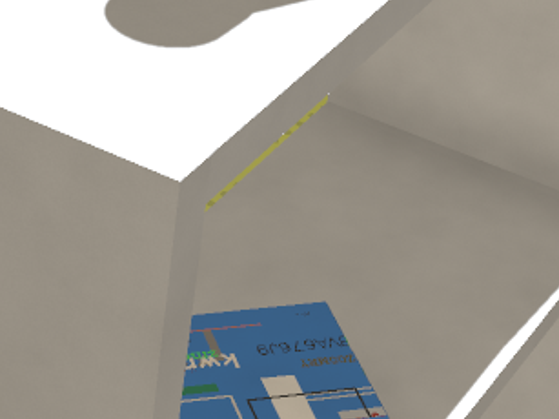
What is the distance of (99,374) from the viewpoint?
21.97 inches

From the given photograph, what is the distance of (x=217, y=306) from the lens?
919mm

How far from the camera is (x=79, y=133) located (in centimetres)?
52.5

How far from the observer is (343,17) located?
1.935 feet

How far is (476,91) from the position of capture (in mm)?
1025
